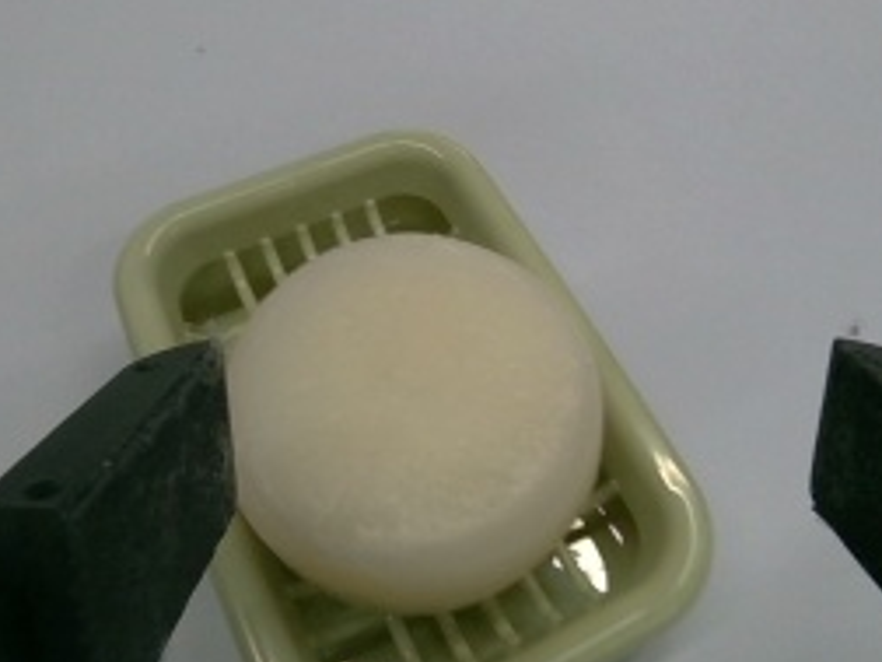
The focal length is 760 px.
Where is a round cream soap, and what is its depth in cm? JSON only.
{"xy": [411, 415], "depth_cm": 12.4}
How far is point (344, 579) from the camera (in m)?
0.12
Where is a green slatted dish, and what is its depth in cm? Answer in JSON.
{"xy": [656, 499], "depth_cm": 14.1}
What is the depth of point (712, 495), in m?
0.17
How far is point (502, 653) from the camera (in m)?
0.13
